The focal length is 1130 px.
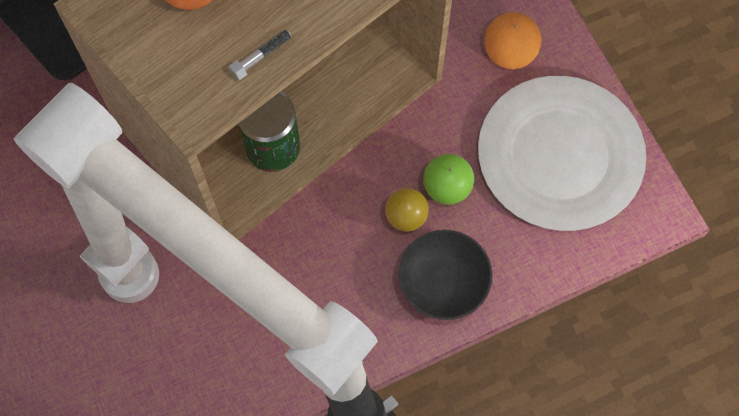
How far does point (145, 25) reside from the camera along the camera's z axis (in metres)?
1.243

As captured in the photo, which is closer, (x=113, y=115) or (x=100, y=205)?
(x=100, y=205)

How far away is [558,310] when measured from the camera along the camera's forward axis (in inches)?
95.98

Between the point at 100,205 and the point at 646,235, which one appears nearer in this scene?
the point at 100,205

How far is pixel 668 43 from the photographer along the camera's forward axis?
265.6 centimetres

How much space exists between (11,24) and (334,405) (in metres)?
0.837

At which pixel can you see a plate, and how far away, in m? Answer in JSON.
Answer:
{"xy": [562, 153], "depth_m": 1.538}

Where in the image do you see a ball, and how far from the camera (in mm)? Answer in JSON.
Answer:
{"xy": [407, 210], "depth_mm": 1456}

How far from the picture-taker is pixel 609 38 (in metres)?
2.660

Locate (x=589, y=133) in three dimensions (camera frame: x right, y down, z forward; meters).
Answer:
(0.301, -0.102, 1.548)

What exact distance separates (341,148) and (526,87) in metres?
0.269

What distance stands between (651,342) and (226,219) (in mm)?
1240

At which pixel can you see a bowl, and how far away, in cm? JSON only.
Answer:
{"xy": [445, 274], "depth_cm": 148.0}

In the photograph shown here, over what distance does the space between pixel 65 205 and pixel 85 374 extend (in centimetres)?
23.3

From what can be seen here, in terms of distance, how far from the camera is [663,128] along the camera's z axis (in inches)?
101.67

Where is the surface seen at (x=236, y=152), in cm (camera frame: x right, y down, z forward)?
(-18.0, -7.5, 153.1)

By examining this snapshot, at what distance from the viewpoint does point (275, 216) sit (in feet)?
4.959

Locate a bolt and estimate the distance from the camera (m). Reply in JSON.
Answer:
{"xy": [257, 55], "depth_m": 1.214}

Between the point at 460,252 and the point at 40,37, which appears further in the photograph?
the point at 40,37

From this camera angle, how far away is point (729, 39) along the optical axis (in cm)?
265.9

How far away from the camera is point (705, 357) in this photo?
7.885 ft
